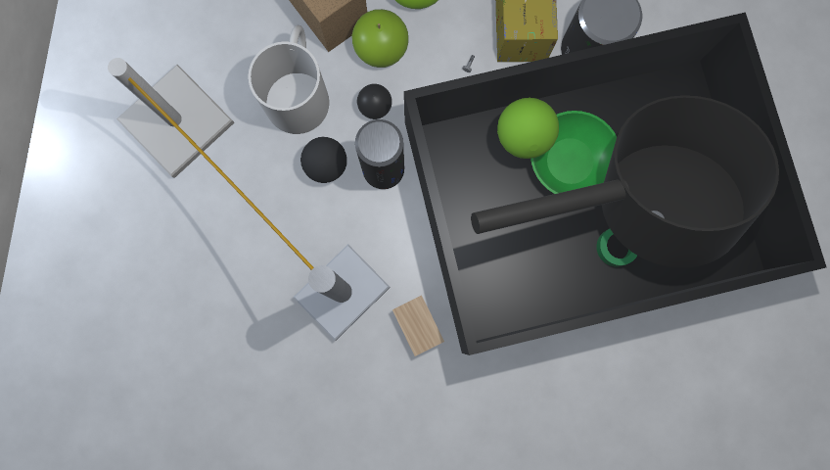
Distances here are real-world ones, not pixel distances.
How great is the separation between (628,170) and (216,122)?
1.676ft

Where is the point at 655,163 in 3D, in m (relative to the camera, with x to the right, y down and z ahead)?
(0.289, -0.087, 0.897)

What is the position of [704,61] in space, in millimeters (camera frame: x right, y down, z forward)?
(369, -222, 951)

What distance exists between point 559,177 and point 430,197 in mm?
206

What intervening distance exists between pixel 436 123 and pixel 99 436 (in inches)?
22.10

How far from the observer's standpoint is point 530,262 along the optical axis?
0.925m

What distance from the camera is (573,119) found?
92.7cm

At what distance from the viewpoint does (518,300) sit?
0.919m

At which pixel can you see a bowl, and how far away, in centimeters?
(576, 153), 94.0 centimeters

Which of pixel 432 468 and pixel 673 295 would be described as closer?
pixel 673 295

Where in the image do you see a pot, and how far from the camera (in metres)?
(673,178), 0.886 metres

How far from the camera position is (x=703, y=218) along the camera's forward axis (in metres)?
0.860

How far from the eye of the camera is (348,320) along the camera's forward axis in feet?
2.961

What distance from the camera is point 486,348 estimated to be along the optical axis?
795mm

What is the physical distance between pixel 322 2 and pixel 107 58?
305mm

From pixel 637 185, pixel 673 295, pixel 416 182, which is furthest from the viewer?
pixel 416 182

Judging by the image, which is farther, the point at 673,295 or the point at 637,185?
the point at 637,185

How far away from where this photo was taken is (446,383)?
0.907 metres

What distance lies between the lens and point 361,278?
90.9 cm
